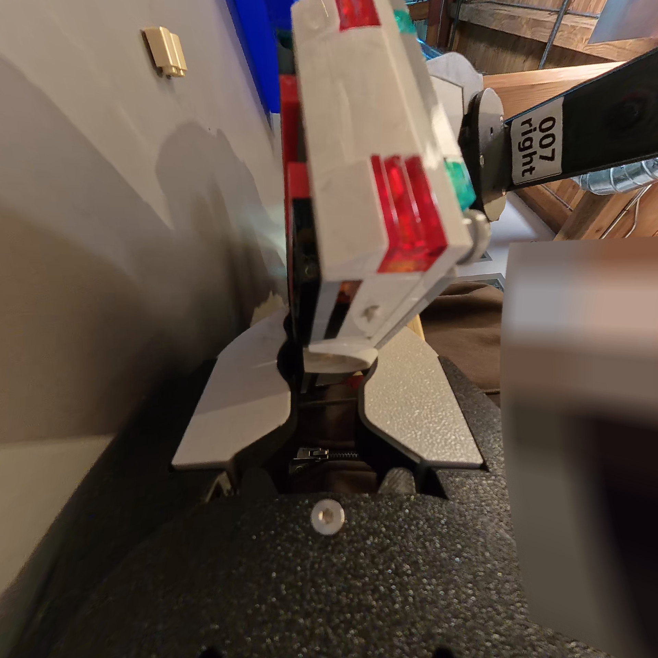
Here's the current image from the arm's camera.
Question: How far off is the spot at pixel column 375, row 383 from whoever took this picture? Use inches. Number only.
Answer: 3.3

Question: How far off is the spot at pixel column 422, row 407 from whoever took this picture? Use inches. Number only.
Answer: 3.0

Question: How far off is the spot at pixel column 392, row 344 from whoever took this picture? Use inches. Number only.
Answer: 3.9

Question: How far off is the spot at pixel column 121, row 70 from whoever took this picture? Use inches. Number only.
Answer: 3.3

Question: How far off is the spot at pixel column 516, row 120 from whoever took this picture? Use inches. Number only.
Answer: 6.9

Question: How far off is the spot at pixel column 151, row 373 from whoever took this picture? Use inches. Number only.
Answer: 3.4

